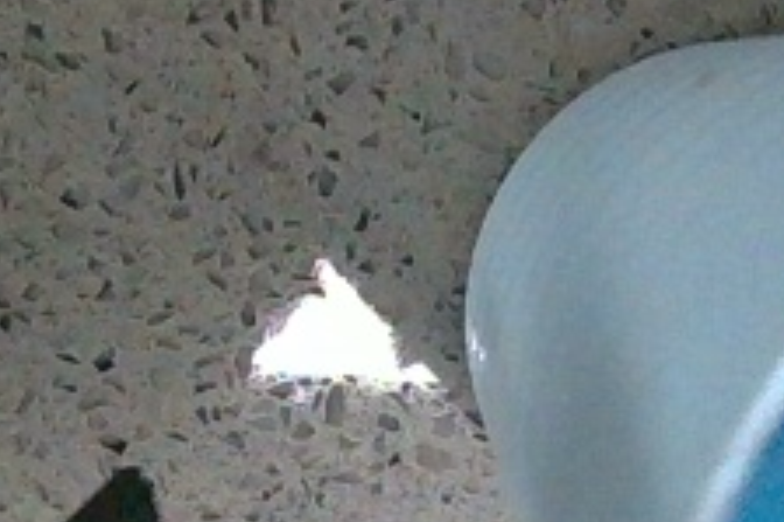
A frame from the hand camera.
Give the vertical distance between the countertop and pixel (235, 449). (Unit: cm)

Approx. 0 cm

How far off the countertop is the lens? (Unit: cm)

Approx. 15 cm

